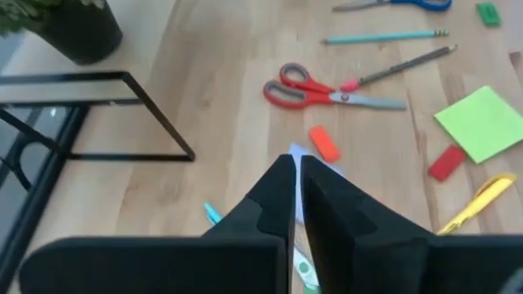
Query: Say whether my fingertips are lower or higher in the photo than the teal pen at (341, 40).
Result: Lower.
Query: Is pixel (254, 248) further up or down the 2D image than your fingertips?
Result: Down.
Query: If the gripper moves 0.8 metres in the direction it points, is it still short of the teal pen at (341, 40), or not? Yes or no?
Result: No.
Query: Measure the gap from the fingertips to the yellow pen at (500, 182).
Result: Around 0.348 metres.
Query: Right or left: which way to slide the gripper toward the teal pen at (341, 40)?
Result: Right.
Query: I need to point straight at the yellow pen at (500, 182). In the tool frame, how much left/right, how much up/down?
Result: 0.241 metres right, then 0.135 metres down.
